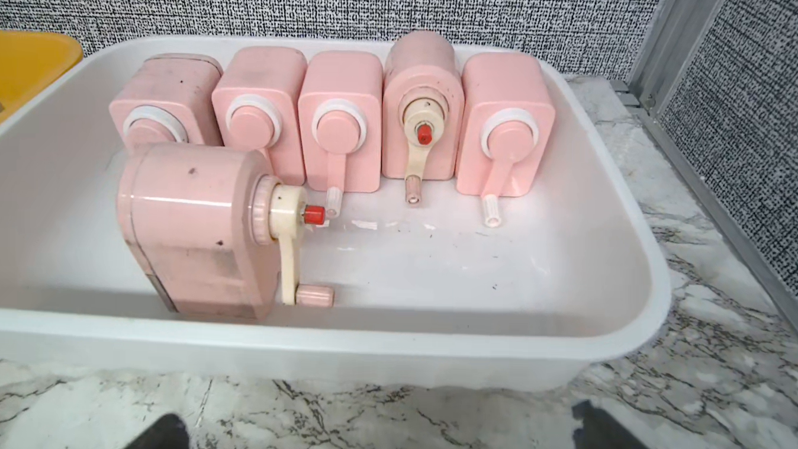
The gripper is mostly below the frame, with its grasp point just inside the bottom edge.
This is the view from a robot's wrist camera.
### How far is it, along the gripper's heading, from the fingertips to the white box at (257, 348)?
0.048 metres

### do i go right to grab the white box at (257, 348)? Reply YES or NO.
NO

